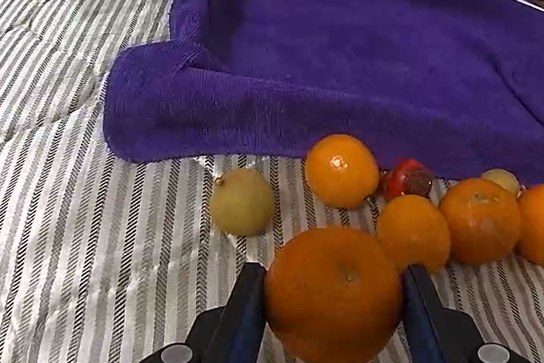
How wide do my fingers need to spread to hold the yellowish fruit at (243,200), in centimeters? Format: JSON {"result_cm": 2.6}
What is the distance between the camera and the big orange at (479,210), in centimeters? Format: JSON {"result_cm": 18.0}
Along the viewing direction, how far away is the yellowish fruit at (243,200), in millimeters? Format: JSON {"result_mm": 163}
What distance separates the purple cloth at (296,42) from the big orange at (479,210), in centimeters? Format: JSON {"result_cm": 15.8}
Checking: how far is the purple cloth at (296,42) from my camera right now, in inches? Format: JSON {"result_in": 10.4}
